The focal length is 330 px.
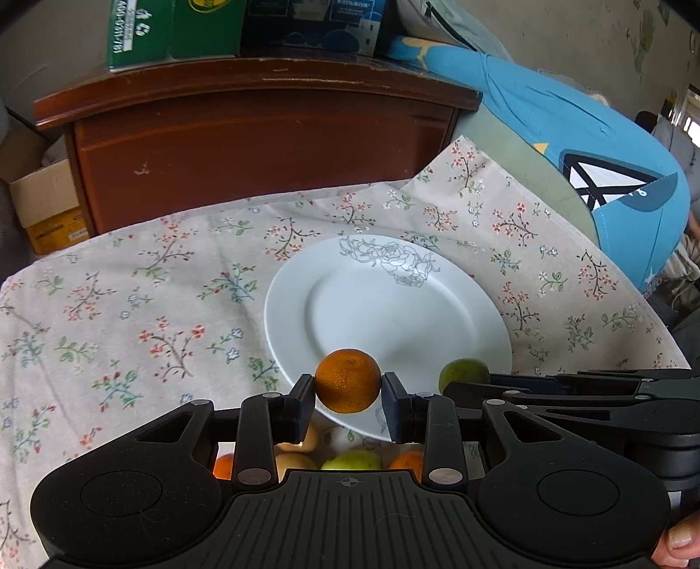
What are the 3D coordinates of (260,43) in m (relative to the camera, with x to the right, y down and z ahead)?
(-0.145, -0.410, 0.383)

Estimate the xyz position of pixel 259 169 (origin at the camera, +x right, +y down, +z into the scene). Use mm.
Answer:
(-94, -136, 305)

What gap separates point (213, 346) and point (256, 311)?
4.6 cm

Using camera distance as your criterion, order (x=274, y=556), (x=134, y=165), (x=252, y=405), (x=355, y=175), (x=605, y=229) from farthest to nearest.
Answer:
(x=355, y=175) > (x=605, y=229) > (x=134, y=165) > (x=252, y=405) > (x=274, y=556)

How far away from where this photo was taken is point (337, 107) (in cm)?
28.9

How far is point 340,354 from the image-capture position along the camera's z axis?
0.491 ft

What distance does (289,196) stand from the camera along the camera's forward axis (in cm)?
34.2

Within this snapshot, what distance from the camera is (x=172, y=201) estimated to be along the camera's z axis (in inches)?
10.93

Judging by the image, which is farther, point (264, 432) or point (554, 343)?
point (554, 343)

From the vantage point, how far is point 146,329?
0.21 meters

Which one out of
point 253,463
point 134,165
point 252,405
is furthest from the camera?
point 134,165

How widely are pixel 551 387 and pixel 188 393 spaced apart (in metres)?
0.22

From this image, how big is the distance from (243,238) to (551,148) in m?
0.34

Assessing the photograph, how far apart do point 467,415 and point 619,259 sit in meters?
0.29

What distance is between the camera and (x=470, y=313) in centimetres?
27.9

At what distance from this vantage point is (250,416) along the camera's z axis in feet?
0.29

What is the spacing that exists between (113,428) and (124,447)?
145mm

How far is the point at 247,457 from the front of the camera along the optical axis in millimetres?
68

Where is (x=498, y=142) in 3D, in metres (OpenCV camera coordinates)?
(0.184, -0.199, 0.344)

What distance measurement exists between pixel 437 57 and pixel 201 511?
0.54 meters

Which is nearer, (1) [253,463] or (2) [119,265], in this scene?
(1) [253,463]

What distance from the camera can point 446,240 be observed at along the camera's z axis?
352 mm

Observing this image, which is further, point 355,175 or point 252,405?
point 355,175
